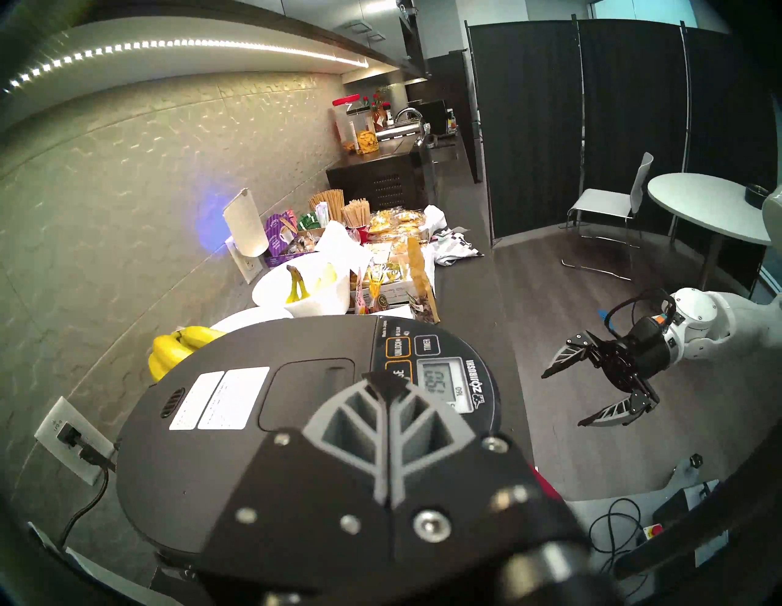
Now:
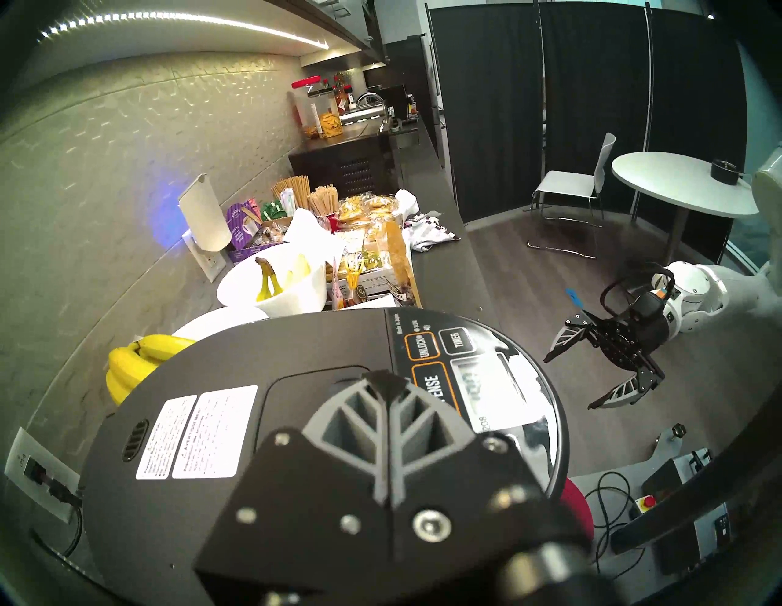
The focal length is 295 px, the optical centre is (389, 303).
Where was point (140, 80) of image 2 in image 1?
[190, 98]
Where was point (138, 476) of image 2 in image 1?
[172, 428]
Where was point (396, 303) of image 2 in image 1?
[412, 314]
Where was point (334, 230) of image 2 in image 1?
[363, 242]
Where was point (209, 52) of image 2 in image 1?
[254, 72]
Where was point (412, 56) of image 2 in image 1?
[453, 72]
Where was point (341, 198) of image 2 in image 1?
[373, 212]
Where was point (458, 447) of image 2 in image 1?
on the gripper
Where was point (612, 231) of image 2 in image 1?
[647, 253]
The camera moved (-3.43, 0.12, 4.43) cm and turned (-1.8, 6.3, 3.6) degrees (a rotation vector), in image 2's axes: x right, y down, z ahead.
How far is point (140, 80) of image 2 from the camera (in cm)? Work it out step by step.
Match in image 1: (190, 98)
Lens distortion: too large to triangulate
Depth by eye ≈ 42.8 cm
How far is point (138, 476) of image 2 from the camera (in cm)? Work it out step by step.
Match in image 1: (172, 428)
Lens distortion: too large to triangulate
Depth by eye ≈ 12.8 cm
